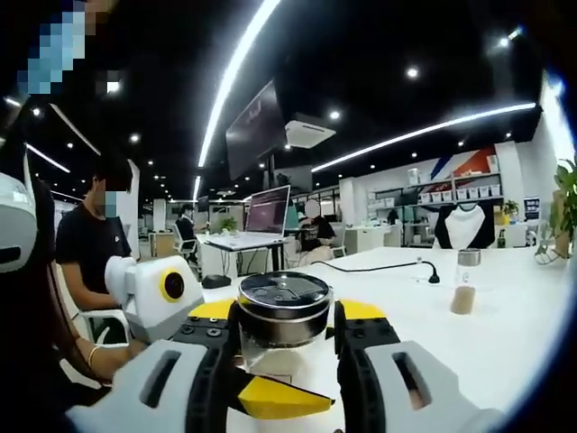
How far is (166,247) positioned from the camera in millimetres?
4399

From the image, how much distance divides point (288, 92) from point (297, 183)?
5.074 feet

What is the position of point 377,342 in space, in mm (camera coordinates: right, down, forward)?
(39, 54, 61)

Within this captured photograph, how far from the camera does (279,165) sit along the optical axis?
5046 millimetres

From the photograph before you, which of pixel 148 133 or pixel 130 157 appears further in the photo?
pixel 130 157

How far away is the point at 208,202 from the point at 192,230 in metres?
1.093

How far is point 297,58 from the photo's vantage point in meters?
1.759

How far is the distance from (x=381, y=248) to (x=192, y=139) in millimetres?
4040

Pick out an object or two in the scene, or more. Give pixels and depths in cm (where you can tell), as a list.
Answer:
- broad steel lid (282,304): 9.9 cm
- black cable (379,267)

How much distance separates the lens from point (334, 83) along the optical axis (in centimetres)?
224.1

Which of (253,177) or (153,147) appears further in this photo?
(253,177)

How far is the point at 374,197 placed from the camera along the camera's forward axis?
5.354 m

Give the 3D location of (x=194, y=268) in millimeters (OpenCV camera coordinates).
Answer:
(-1798, 1008, 3307)

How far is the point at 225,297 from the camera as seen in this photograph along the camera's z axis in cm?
46.9

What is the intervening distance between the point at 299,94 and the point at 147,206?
5391 mm

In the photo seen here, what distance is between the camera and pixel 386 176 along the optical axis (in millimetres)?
5125

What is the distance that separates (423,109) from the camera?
8.161ft

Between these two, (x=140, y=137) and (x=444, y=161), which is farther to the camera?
(x=444, y=161)
